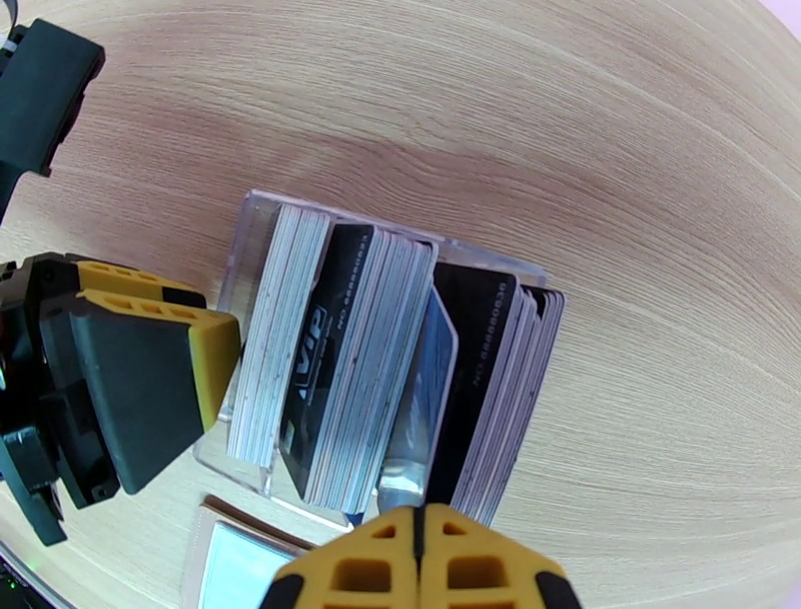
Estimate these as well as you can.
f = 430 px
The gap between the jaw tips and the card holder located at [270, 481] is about 12.5 centimeters.
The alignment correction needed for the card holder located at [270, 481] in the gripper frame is 7.3 centimeters left and 7.3 centimeters down.
